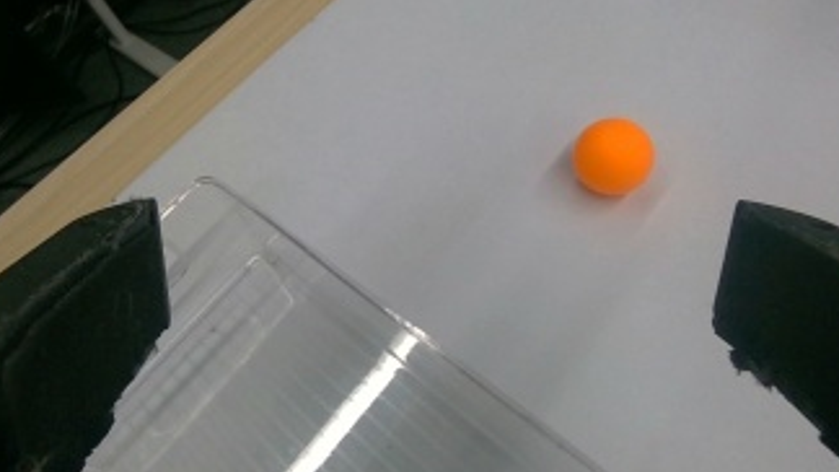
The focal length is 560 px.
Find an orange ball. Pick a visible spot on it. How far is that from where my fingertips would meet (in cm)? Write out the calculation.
Where the fingertips would meet: at (438, 219), depth ~ 11.4 cm
Orange ball: at (615, 149), depth ~ 28.2 cm
Ahead = object depth - fingertip depth = 28.2 - 11.4 = 16.8 cm
Right of the fingertips ~ 10.3 cm
Down from the fingertips ~ -2.4 cm
Total distance = sqrt(ahead**2 + right**2 + down**2) = sqrt(16.8**2 + 10.3**2 + (-2.4)**2) = 19.9 cm
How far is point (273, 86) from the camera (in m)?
0.422
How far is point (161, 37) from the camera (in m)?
1.723
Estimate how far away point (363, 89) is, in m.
0.398
